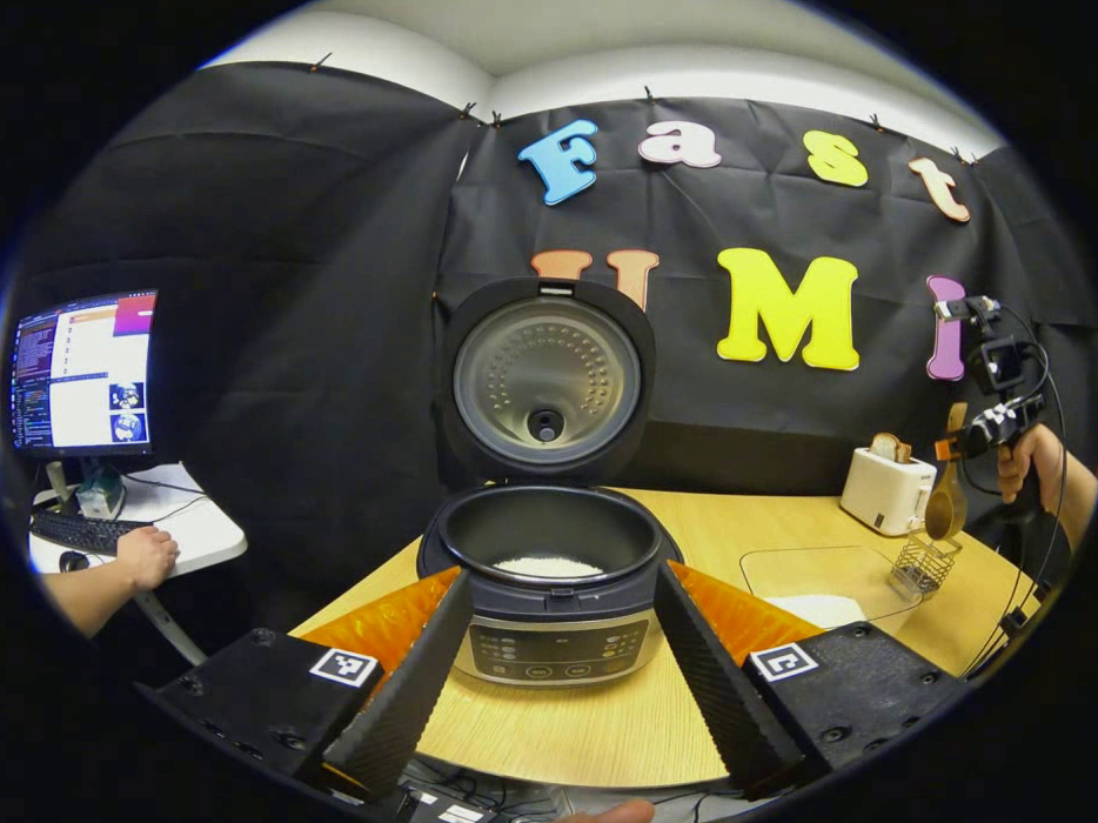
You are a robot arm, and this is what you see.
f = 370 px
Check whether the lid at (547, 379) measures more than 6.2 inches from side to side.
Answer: yes
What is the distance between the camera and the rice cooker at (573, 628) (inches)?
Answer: around 7.5 inches
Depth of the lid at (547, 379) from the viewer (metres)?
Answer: around 0.385 metres
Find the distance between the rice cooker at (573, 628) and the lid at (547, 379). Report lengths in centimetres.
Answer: around 27.2 centimetres
